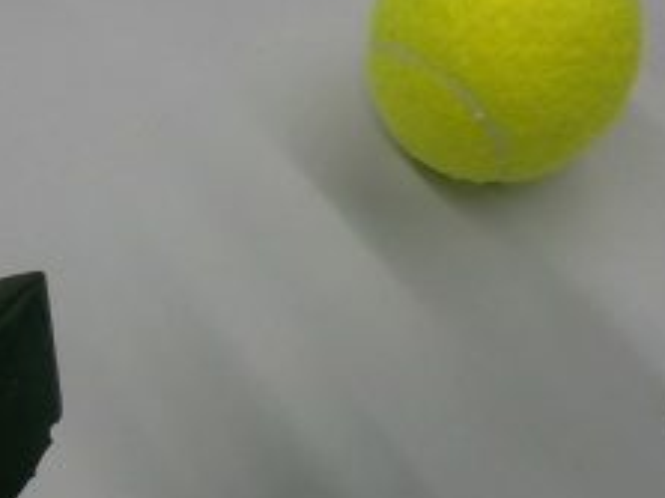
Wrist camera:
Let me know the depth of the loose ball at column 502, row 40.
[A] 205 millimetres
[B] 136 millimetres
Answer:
[B]
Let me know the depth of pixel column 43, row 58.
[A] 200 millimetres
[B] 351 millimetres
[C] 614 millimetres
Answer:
[A]
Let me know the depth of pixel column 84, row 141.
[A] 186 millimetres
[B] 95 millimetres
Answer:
[A]
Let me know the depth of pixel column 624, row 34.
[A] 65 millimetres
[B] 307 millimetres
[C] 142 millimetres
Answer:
[C]
